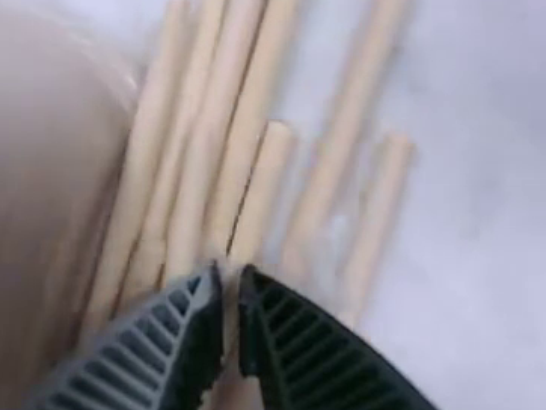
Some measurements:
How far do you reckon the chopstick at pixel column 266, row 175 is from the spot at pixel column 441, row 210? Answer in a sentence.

My estimate is 3.3 cm.

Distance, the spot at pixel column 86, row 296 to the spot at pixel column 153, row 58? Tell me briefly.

Approximately 4.8 cm.

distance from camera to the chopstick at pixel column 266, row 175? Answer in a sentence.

It's 12.7 cm away.

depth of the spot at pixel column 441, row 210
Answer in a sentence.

The camera is 12.6 cm from the spot at pixel column 441, row 210.

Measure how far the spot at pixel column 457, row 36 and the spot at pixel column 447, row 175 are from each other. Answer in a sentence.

I'd say 2.5 cm.

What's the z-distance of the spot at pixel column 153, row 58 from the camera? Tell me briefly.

About 12.7 cm.

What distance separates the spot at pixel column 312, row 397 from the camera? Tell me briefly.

Roughly 9.8 cm from the viewpoint.

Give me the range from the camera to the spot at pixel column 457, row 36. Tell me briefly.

11.9 cm, roughly.

